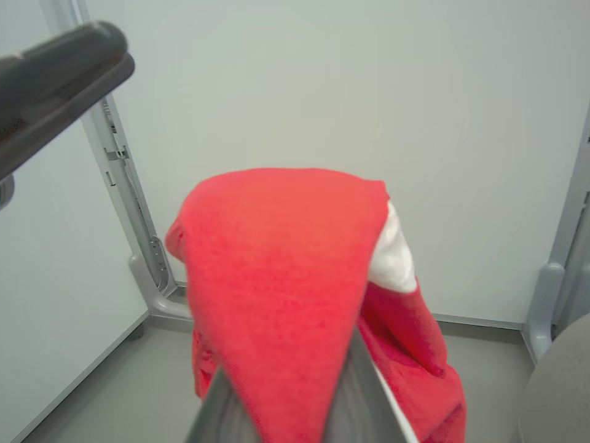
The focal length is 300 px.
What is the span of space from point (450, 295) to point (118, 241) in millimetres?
784

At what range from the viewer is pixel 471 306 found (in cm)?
67.7

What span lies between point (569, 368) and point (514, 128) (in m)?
0.372

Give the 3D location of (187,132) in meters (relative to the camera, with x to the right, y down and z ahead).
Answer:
(-0.254, -0.209, 0.698)

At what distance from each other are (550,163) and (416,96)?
0.840 ft

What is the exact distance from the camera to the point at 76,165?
61.1 cm

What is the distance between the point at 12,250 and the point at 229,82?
20.20 inches

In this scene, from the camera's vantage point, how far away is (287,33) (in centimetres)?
54.6

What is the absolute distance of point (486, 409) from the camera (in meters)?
0.575

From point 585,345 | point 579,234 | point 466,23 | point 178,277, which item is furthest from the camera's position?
point 178,277

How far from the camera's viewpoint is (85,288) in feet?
2.102

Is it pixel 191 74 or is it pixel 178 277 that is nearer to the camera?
pixel 191 74

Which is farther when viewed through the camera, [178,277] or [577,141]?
[178,277]

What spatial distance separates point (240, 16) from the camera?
552mm

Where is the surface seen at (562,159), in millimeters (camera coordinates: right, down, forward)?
(454, -105, 513)

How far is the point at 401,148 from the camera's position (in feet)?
1.909

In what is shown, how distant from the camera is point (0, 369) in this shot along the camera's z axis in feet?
1.621
